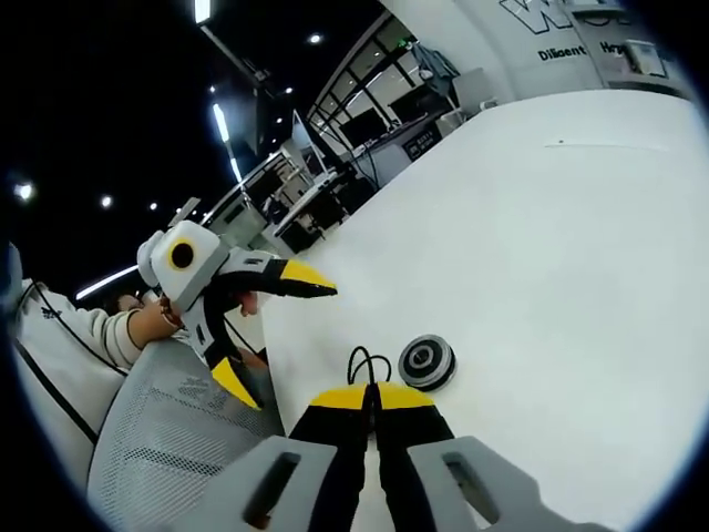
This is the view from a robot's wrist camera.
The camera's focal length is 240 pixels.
Report the depth value at the surface at (239, 429). (in cm) Digits only. 19.8
I need to know: is the surface at (444, 84) nearer the camera than the surface at (229, 412) is? Return a boolean. false
Tell me how far into the scene the surface at (263, 191) sits, measured from the camera. (in cm) Digits only. 331.5
Give me the difference in range between the surface at (514, 255) and the surface at (483, 343), the first being farther. (in cm) Digits only. 3.6
